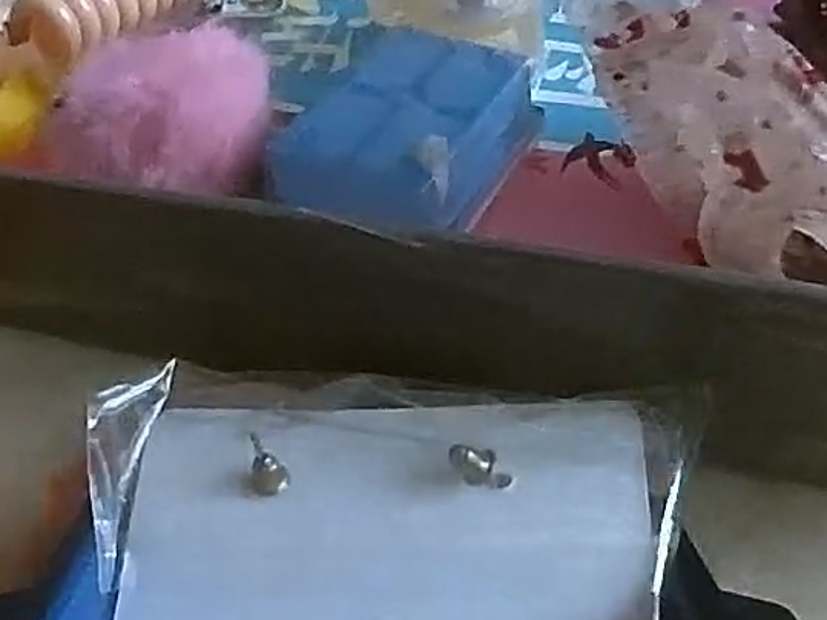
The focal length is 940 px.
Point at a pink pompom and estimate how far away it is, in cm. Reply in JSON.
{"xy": [168, 112], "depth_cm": 14.6}
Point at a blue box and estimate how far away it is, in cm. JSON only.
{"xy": [424, 126], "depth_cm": 14.6}
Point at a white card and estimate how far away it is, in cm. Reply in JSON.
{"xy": [388, 590], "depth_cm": 10.4}
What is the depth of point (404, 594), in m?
0.103
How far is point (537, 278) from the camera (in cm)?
10.8
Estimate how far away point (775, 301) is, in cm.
10.0
